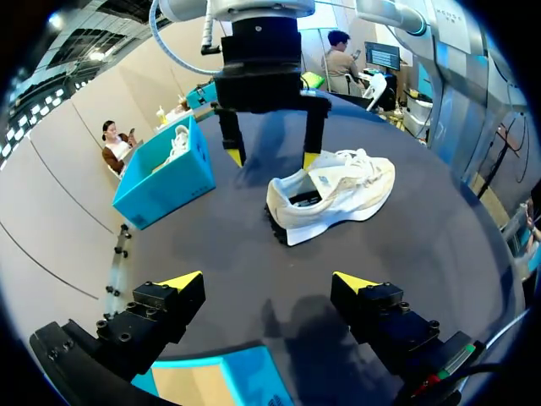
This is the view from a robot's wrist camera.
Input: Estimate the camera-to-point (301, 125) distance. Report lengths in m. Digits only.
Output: 0.583
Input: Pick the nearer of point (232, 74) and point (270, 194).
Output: point (232, 74)
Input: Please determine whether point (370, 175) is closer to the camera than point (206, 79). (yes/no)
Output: Yes.
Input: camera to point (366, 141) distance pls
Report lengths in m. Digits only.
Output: 0.453
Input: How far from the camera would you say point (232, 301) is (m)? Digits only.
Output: 0.288
